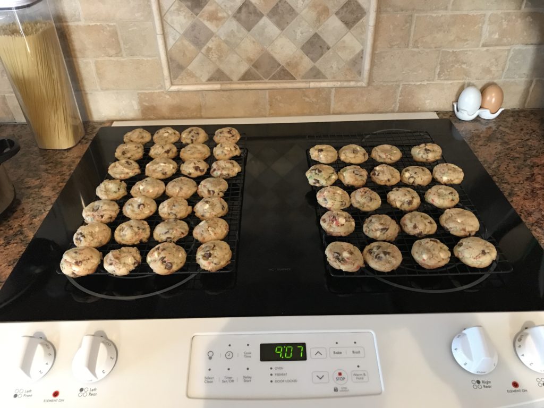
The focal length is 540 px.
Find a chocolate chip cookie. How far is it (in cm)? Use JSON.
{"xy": [475, 252], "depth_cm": 77.9}
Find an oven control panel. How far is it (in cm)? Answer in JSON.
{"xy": [283, 365], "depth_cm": 68.6}
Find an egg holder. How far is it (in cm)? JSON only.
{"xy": [476, 113], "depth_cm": 113.5}
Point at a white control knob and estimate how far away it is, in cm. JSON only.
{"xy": [94, 358], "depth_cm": 66.6}
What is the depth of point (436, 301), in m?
0.746
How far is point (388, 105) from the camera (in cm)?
116.0
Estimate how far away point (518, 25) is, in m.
1.055
